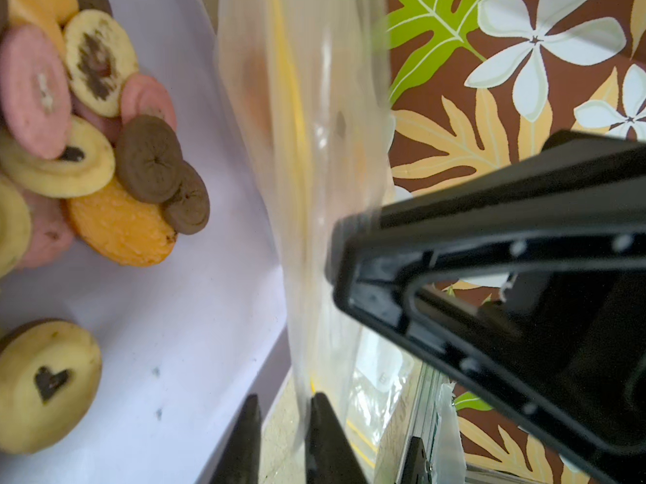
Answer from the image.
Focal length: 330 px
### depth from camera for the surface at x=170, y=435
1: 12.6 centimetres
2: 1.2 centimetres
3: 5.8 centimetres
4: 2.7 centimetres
1

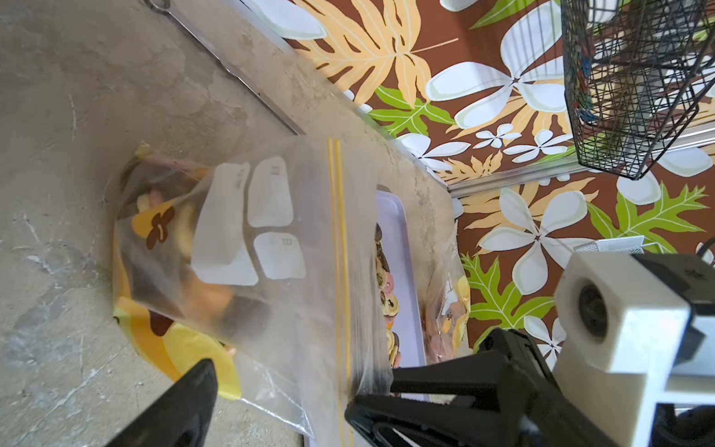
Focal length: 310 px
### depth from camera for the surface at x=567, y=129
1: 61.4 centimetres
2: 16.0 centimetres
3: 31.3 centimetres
1

